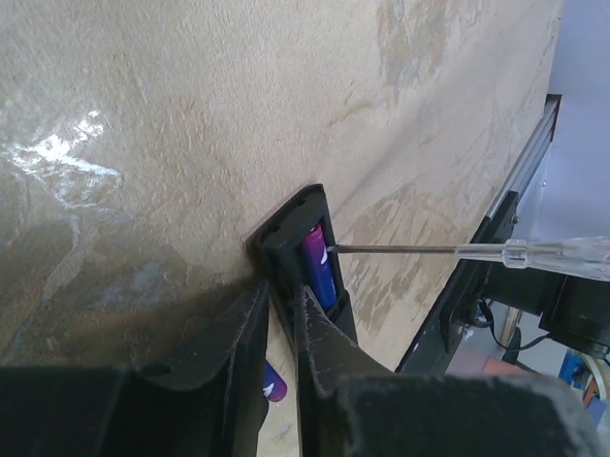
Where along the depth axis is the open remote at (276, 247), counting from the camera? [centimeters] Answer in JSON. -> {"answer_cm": 13.8}
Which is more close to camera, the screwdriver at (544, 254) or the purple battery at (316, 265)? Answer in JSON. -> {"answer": "screwdriver"}
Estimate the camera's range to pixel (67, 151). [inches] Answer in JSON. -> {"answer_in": 3.4}
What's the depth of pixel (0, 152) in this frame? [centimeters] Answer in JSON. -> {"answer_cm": 7.8}
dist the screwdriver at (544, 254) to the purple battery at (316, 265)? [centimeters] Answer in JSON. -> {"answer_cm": 7.8}
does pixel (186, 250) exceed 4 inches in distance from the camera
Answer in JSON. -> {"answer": true}
